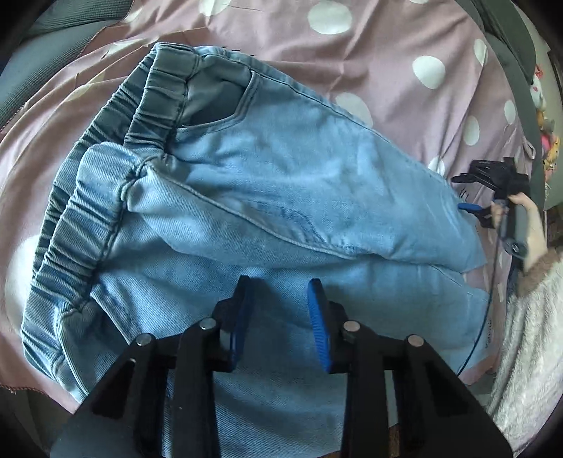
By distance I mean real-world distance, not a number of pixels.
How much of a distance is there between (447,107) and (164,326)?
478mm

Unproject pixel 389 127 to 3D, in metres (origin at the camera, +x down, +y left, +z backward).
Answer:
(-0.165, -0.173, -0.287)

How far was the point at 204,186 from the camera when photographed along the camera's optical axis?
0.373 ft

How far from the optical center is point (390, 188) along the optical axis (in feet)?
0.60

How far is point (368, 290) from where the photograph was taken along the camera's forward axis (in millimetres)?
145

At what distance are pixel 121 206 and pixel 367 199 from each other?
14.8cm

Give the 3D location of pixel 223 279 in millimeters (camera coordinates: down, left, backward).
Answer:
(26, 30, -109)

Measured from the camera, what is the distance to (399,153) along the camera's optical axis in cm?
24.5

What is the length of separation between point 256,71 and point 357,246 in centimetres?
16.0

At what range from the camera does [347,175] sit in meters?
0.16

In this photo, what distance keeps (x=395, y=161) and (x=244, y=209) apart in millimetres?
211

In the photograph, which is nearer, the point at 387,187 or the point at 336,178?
the point at 336,178

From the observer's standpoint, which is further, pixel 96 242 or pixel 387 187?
pixel 387 187

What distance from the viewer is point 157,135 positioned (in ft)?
0.36

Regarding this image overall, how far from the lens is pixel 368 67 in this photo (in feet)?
0.85

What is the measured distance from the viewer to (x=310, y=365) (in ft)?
0.35

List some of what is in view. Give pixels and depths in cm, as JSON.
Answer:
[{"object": "pale denim pants", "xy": [282, 183], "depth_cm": 13.0}, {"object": "pink dotted bedsheet", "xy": [387, 63], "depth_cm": 24.6}]

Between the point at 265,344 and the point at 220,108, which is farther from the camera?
the point at 220,108
